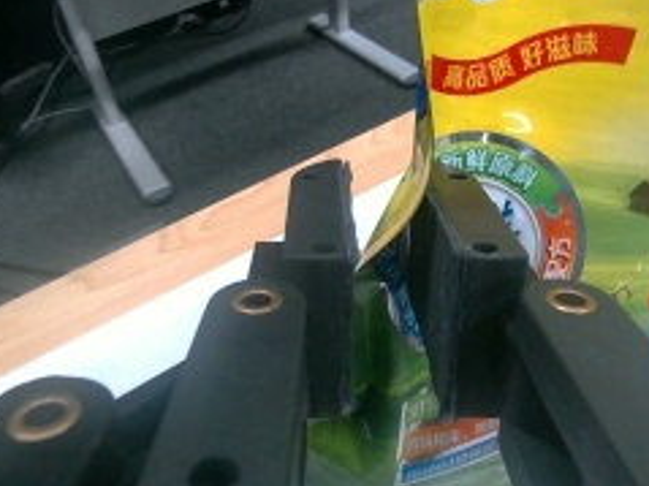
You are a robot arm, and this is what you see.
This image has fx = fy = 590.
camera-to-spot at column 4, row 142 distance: 152.2 cm
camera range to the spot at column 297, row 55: 183.6 cm
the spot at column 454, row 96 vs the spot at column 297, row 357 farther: the spot at column 454, row 96
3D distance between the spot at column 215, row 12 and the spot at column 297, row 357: 215.0 cm
